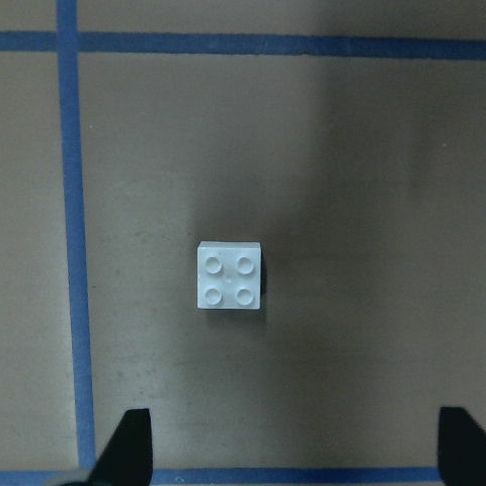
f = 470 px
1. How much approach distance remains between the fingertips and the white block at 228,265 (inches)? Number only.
3.1
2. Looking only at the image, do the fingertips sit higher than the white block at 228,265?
no
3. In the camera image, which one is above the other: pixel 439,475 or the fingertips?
the fingertips
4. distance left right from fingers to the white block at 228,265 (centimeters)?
left: 2.9
